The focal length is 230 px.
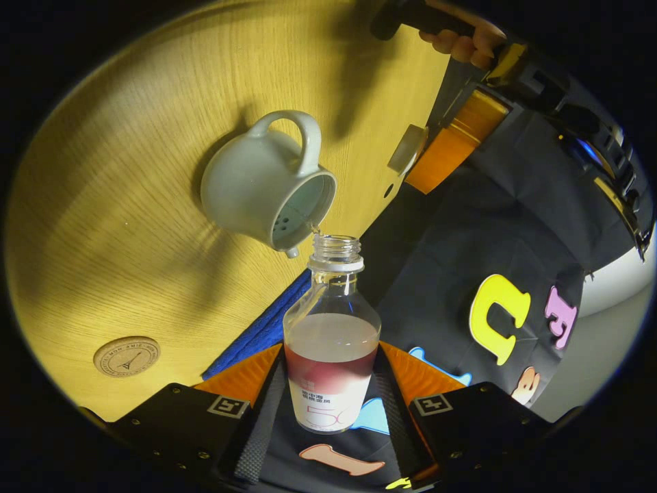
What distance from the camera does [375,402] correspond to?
0.413 metres

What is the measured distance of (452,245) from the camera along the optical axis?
2.073 feet

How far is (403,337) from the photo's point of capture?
50.7cm

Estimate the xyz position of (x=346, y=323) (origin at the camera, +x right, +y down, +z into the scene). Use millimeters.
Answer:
(9, 44, 104)

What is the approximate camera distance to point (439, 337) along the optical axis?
506 mm

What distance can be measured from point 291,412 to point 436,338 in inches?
17.77

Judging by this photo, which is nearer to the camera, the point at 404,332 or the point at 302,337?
the point at 302,337

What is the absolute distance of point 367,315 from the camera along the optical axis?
0.111 metres

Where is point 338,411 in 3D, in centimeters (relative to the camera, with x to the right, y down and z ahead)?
(0.7, 12.6, 10.7)

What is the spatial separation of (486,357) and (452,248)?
16.90 inches

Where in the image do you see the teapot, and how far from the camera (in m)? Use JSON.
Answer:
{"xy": [262, 187], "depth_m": 0.087}

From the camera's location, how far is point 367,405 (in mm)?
410

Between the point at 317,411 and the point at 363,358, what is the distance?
0.209 ft

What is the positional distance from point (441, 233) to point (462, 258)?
0.383ft

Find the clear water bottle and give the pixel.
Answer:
(331, 342)

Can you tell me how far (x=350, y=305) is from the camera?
0.110m

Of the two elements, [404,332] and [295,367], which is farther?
[404,332]

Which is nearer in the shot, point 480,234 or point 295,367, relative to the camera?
point 295,367

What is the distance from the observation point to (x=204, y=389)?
0.219ft
